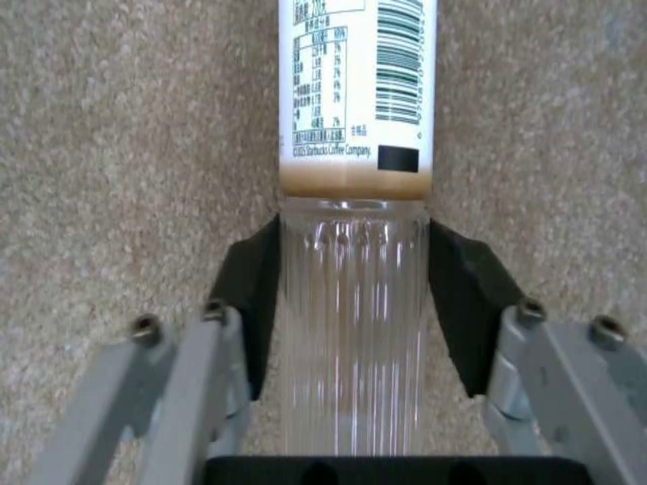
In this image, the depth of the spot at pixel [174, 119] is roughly 14.5 centimetres.
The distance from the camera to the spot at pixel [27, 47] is 13.5 centimetres.
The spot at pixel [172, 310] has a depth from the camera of 15.4 centimetres.
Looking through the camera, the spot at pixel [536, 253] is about 16.5 centimetres away.
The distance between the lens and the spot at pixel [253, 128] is 15.0 centimetres.
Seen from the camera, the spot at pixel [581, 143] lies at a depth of 16.3 centimetres.
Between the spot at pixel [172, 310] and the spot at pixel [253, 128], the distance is 7.5 centimetres.
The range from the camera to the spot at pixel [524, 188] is 16.2 centimetres.
